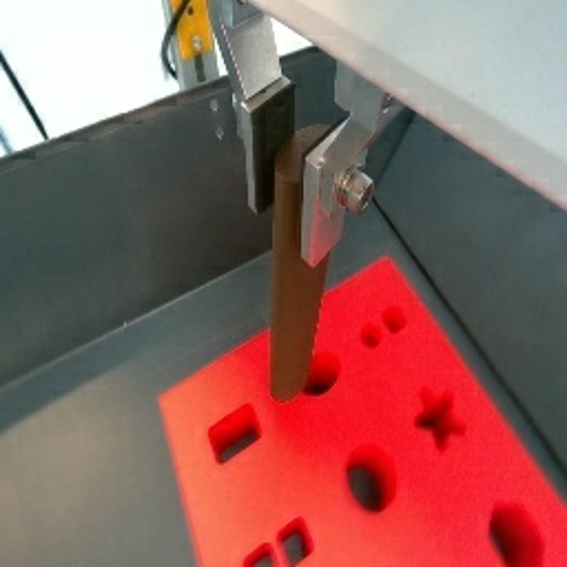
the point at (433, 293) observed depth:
14.6in
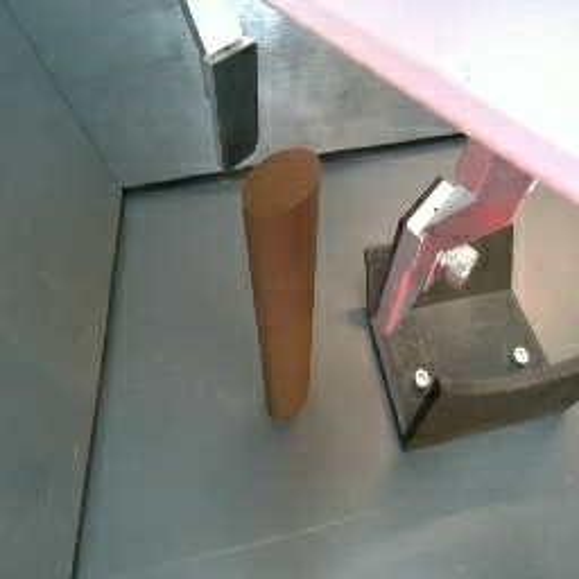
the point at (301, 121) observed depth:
13.9in
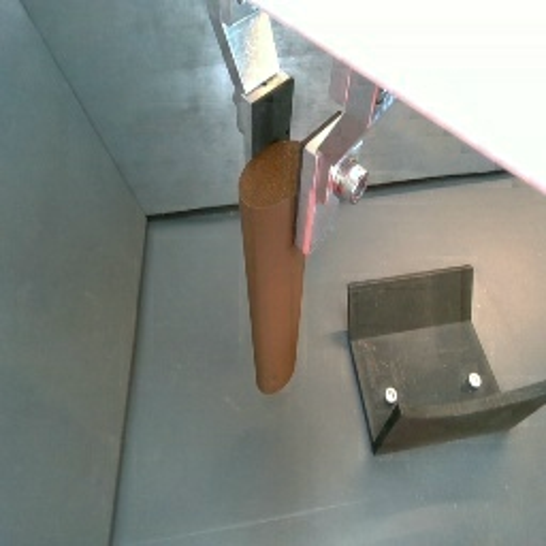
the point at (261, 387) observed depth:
9.8in
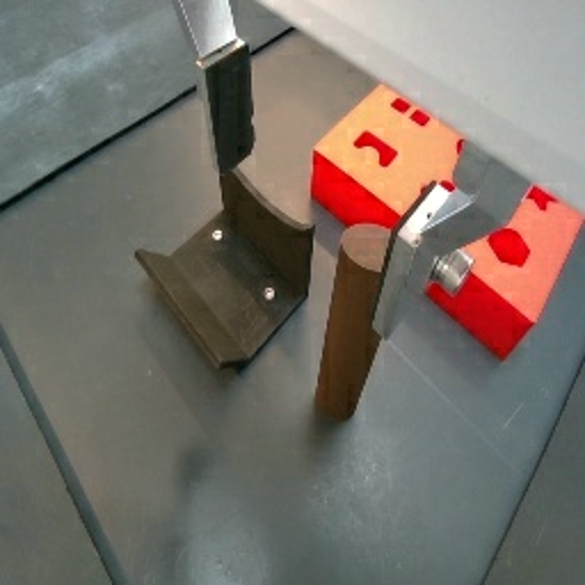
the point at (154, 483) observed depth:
10.5in
